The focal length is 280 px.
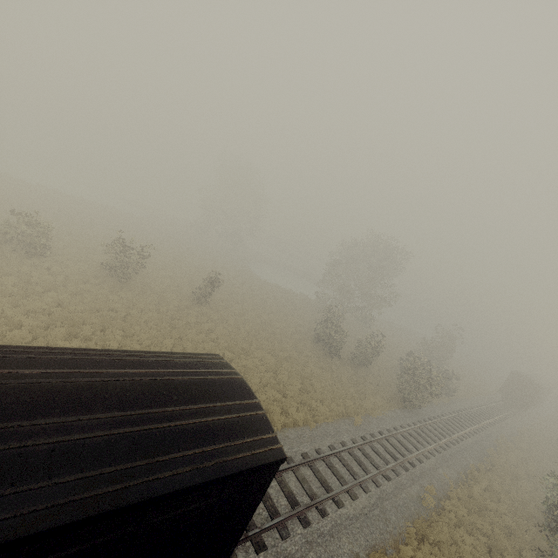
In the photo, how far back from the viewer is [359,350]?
93.7 ft

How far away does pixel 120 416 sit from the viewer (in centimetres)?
453

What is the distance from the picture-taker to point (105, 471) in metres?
3.78

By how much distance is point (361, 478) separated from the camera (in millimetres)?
12742

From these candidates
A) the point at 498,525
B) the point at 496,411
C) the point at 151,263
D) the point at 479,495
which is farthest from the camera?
the point at 496,411

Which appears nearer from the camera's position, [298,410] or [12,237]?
[298,410]

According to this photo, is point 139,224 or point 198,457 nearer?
point 198,457

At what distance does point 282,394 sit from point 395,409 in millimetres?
11035

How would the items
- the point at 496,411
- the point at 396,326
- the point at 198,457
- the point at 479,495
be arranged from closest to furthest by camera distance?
the point at 198,457 → the point at 479,495 → the point at 496,411 → the point at 396,326

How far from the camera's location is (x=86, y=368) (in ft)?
17.1

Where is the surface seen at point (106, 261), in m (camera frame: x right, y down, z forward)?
(-12.65, -1.25, 20.50)

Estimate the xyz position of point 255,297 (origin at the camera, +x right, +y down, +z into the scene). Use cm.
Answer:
(-284, 231, 3431)

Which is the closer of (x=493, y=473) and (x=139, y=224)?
(x=493, y=473)

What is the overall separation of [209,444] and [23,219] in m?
22.3

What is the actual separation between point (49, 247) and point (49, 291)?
6.27m

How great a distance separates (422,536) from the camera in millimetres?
12250

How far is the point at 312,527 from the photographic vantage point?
31.9 feet

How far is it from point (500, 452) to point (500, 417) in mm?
11175

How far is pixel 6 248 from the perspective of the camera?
18.8 meters
